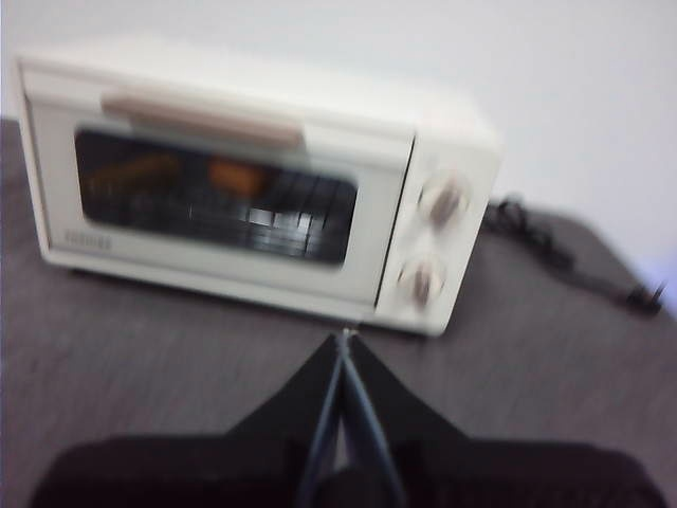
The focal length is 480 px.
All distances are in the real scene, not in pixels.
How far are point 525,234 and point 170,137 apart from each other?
0.499m

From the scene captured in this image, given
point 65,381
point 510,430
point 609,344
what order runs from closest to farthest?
point 65,381 → point 510,430 → point 609,344

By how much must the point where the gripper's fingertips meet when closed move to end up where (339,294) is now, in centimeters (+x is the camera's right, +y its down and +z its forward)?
(-0.8, 0.7, 28.8)

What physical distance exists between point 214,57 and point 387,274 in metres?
0.265

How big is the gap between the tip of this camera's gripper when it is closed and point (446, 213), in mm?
248

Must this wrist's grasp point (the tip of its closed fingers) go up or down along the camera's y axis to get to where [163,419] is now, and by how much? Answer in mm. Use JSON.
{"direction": "down", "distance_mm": 84}

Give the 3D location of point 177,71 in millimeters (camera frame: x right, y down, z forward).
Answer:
(-132, -140, 371)

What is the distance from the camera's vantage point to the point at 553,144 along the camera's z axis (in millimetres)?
774

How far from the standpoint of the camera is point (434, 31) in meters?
0.701

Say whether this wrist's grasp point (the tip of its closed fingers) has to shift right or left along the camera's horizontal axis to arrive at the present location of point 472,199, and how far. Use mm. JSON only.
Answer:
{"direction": "right", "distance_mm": 92}

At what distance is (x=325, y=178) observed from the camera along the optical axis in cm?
36.3

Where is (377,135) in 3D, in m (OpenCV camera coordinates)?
(0.022, -0.084, 0.342)

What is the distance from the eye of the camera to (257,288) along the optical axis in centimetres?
41.5

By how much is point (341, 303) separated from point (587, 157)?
575mm

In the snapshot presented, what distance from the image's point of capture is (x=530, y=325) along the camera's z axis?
50.6cm

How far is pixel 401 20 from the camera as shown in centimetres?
69.6

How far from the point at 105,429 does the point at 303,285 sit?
0.178m

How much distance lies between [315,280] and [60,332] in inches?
8.08

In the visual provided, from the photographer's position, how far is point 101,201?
0.390m

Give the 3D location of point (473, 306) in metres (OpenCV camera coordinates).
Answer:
(0.138, 0.059, 0.519)

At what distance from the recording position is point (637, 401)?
0.426 metres

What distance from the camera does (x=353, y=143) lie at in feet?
1.135

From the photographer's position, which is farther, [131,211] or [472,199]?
[131,211]

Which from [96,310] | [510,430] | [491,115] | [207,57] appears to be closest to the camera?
[510,430]

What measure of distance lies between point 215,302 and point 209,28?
470 mm

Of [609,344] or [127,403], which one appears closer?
[127,403]
